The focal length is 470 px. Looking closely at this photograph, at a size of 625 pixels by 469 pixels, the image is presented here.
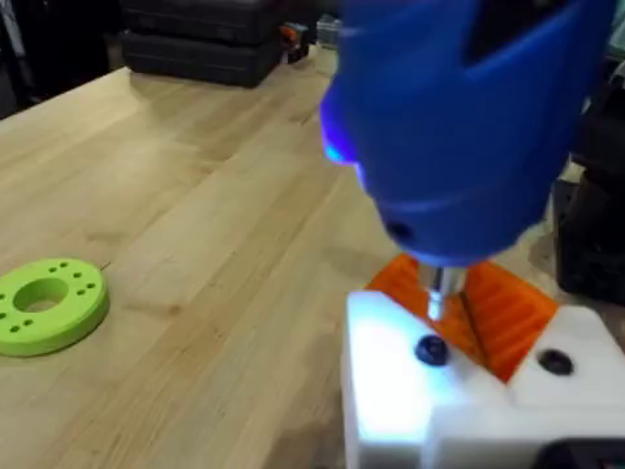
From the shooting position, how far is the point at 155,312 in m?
0.382

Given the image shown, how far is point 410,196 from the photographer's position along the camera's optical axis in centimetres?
11.3

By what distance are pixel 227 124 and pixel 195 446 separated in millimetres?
472

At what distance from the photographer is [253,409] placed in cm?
31.6

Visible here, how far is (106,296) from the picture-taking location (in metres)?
0.378

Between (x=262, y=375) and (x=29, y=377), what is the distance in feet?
0.521

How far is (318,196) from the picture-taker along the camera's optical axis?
53.0 cm

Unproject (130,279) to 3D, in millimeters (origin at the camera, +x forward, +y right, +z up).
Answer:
(411, -156, -39)

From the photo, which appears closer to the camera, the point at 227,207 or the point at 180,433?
the point at 180,433

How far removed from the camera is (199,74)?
783 mm

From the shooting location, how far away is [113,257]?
1.423ft

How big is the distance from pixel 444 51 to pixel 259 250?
37.0cm

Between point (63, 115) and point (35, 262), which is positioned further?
point (63, 115)

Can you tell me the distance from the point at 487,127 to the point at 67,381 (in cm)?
33.1

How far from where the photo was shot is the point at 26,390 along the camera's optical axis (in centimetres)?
32.1

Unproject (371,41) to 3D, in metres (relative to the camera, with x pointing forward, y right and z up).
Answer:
(0.098, 0.012, 0.040)

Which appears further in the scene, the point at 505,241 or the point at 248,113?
the point at 248,113

